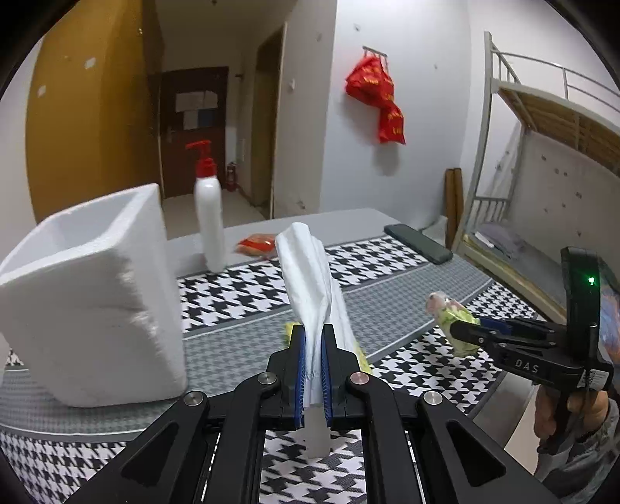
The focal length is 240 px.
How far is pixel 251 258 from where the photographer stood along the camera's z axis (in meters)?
0.403

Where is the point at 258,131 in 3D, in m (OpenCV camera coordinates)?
(-0.611, -1.587, 2.366)

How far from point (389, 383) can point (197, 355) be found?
8.18 inches

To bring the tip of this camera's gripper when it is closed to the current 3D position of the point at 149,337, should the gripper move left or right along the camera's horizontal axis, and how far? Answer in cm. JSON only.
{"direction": "left", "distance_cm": 11.5}

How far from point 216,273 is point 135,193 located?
0.186 metres

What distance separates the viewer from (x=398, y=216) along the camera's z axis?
1.858 m

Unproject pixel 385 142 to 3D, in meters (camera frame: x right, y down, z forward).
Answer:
(0.478, -0.829, 1.340)

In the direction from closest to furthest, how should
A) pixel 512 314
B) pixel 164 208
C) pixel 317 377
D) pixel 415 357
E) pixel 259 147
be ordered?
pixel 317 377
pixel 415 357
pixel 512 314
pixel 259 147
pixel 164 208

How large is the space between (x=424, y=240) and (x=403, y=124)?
139.3 centimetres

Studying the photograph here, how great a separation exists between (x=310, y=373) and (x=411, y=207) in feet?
6.729

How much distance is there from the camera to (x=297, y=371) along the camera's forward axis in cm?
7.9

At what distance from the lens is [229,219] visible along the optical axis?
247.9cm

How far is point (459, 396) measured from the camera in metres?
0.196

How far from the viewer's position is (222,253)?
349mm

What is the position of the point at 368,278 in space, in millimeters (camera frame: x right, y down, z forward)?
(91, 14, 377)

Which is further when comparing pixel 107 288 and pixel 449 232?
pixel 449 232

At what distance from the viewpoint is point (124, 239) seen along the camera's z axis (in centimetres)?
11.0

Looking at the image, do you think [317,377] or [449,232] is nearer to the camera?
[317,377]

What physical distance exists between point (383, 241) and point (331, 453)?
42.5cm

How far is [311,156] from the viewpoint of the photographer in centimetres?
142.4

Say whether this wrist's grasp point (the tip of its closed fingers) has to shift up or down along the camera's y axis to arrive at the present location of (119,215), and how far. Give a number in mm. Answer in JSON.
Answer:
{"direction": "up", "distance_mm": 77}

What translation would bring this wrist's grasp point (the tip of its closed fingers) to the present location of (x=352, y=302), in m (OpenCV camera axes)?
(0.057, 0.010, 0.193)

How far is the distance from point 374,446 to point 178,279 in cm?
37.3

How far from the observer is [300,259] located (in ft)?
0.470

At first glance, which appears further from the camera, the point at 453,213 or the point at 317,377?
the point at 453,213

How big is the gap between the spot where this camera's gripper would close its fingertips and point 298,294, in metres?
0.022

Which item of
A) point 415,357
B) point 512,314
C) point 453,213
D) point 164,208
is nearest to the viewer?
point 415,357
